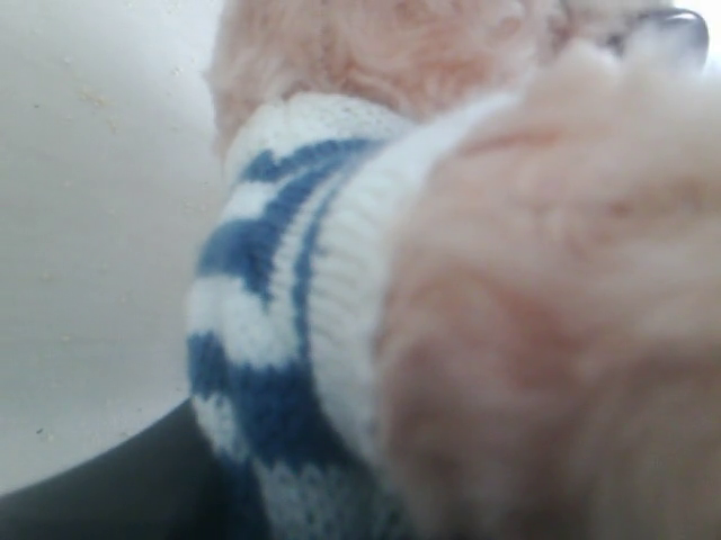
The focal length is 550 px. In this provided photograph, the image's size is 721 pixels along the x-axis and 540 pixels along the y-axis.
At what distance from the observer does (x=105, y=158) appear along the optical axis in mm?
185

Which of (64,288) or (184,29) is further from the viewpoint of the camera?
(184,29)

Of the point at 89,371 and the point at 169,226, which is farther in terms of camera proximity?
the point at 169,226

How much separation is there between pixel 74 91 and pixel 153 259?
2.40 inches

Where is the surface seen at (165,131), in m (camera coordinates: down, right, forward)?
(-0.044, -0.075, 0.215)

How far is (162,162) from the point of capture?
0.21 metres

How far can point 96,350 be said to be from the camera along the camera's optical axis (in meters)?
0.17

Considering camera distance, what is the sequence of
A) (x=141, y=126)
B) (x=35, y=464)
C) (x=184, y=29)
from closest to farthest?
(x=35, y=464) < (x=141, y=126) < (x=184, y=29)

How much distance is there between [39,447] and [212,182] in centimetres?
12.3

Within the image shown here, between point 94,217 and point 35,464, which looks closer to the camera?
point 35,464

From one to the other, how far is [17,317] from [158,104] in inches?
3.84

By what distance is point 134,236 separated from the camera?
194 millimetres

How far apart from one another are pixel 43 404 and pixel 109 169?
7.7 centimetres

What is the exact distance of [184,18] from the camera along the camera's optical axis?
0.24 m

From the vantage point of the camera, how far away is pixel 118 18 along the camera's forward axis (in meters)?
0.20

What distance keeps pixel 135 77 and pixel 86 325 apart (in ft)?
0.30

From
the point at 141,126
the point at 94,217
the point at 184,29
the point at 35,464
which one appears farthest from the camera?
the point at 184,29

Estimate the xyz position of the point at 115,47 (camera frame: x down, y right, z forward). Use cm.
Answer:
(-6.9, -8.5, 19.5)

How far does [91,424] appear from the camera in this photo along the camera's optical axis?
17.0 centimetres

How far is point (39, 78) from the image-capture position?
165 millimetres

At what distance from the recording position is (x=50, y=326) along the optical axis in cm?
16.0

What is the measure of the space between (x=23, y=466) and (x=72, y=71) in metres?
0.12

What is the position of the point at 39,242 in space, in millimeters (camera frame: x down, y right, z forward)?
(-1, -91, 159)
